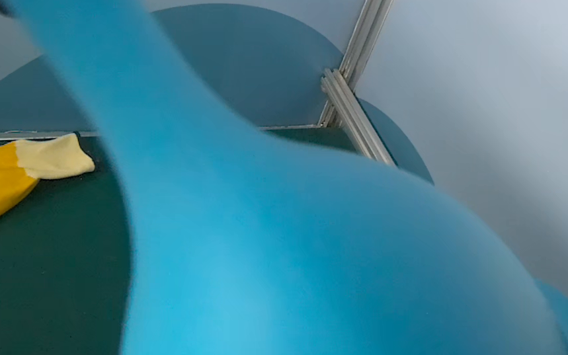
I'd like to know which is nearer the camera: the surface at (x=51, y=155) or the surface at (x=538, y=178).
[a] the surface at (x=538, y=178)
[b] the surface at (x=51, y=155)
a
In terms of depth, which comes first from the camera: the surface at (x=51, y=251) or the surface at (x=330, y=25)?
[a] the surface at (x=51, y=251)
[b] the surface at (x=330, y=25)
a
What's the depth of the surface at (x=57, y=270) in this frame?
[a] 33.1 inches
[b] 46.6 inches
[c] 23.6 inches
c
What's the camera's distance to the surface at (x=75, y=252)?
[a] 24.4 inches
[b] 16.4 inches
[c] 36.2 inches
a
Say the depth of the surface at (x=447, y=90).
[a] 25.7 inches
[b] 52.9 inches
a
For the log: distance between the surface at (x=57, y=270) and the surface at (x=75, y=252)?
[a] 1.0 inches
[b] 1.8 inches
a
Measure how far the surface at (x=447, y=90) and the surface at (x=538, y=178) are from each other.
[a] 13.0 inches
[b] 7.7 inches
b
